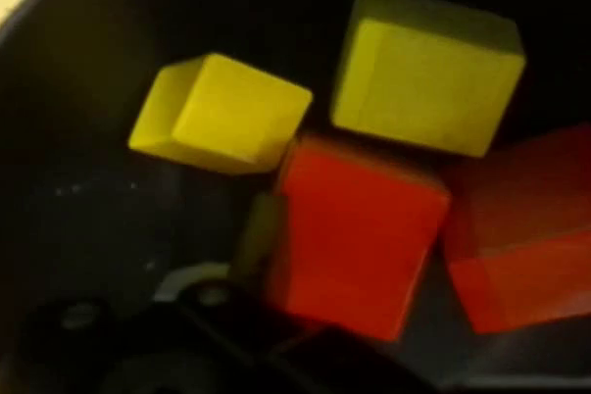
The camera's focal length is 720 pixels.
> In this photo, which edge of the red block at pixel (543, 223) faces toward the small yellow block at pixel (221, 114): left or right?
left
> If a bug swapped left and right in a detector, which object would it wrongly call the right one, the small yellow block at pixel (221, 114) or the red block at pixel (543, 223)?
the small yellow block
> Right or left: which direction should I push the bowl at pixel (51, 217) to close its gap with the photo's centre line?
right
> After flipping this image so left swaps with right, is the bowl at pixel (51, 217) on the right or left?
right
